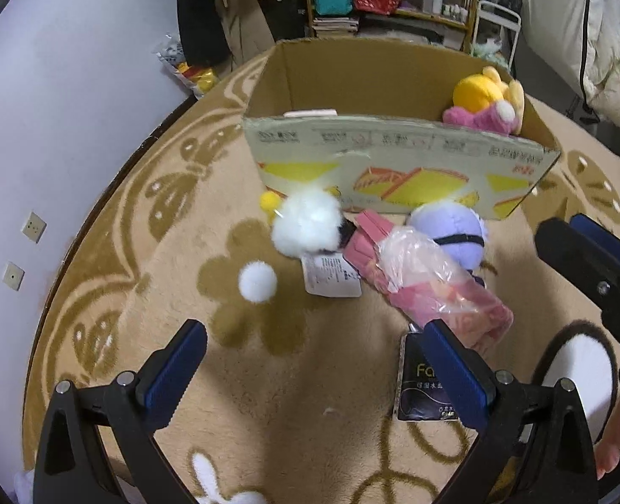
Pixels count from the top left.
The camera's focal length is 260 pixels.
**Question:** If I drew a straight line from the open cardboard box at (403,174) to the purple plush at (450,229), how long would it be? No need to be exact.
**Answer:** 5 centimetres

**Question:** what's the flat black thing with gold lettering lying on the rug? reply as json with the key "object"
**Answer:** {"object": "small black packet or box"}

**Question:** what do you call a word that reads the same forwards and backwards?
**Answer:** it's called a palindrome.

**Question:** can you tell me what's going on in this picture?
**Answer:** a gripper with black and blue fingers is over a tan patterned rug, where a few soft toys and packets lie in front of an open cardboard box with more plush inside.

